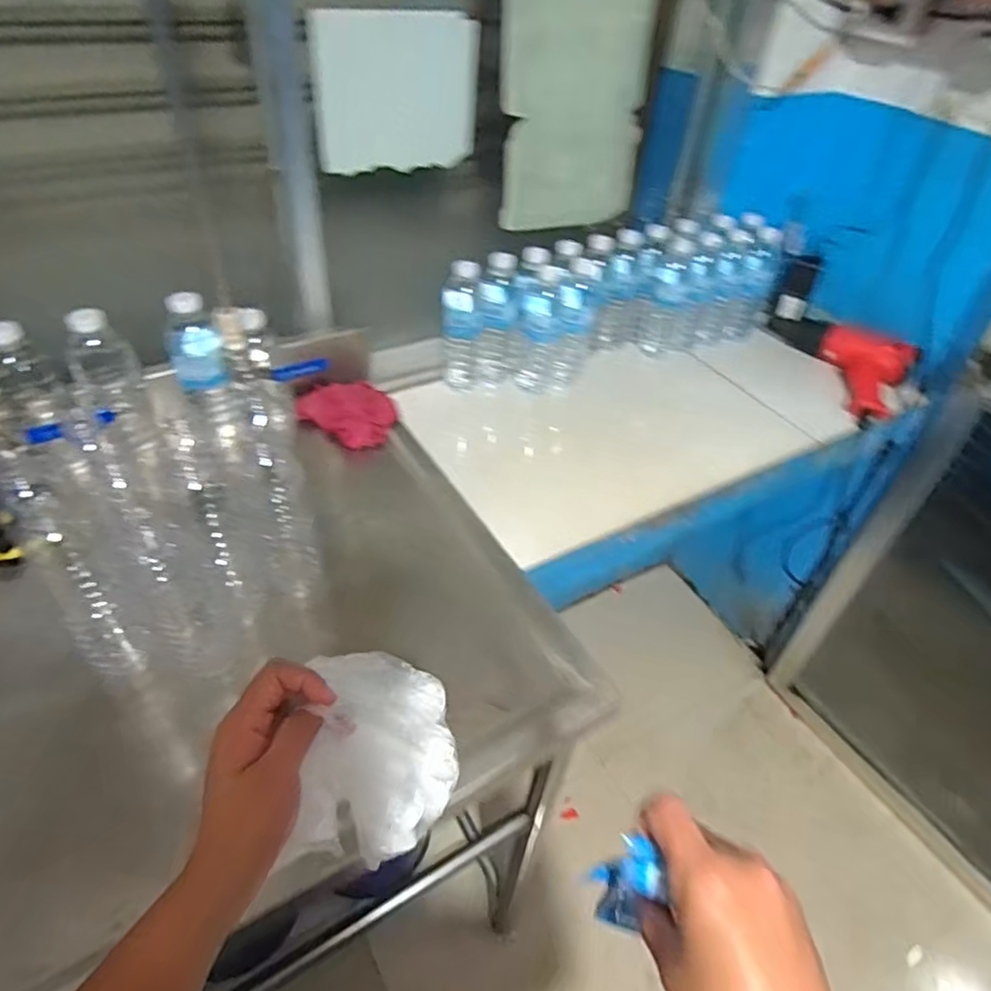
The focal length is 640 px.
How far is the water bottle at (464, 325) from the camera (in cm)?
102.3
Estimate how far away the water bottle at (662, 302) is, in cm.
113.7
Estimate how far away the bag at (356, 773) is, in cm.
42.2
